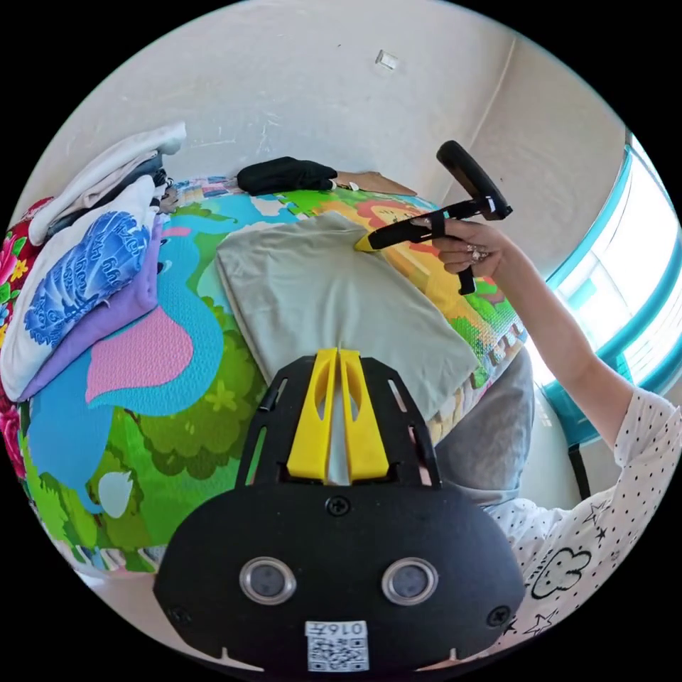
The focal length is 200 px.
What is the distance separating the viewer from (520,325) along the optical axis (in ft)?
1.39

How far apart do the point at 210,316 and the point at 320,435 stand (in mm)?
259

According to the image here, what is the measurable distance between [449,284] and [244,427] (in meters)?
0.48

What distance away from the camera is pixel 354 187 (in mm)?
723

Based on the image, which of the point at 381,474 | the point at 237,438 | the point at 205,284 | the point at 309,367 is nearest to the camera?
the point at 381,474

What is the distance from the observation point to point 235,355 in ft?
0.73

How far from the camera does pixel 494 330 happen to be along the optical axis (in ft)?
1.19

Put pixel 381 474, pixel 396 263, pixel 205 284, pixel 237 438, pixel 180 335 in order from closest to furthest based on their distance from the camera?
1. pixel 381 474
2. pixel 237 438
3. pixel 180 335
4. pixel 205 284
5. pixel 396 263

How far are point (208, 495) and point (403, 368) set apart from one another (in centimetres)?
26.7

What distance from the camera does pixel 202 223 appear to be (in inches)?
14.80

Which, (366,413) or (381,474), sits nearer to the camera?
(381,474)

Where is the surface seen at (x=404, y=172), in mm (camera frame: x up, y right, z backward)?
(1348, 475, -1142)

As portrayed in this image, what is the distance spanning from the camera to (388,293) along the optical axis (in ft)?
1.02

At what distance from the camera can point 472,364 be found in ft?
0.89

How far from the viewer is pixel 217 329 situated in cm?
23.6

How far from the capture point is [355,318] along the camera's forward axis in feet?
0.89

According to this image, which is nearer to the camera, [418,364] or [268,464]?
[268,464]

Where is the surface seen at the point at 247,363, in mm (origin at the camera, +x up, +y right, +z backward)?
(-19, -114, -223)

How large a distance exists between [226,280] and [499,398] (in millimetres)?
660

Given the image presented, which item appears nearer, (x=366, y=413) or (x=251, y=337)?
(x=366, y=413)

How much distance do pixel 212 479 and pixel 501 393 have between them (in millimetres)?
615

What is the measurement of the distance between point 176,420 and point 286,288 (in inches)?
8.71

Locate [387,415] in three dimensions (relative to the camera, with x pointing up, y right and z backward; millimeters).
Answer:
(-28, 18, -79)
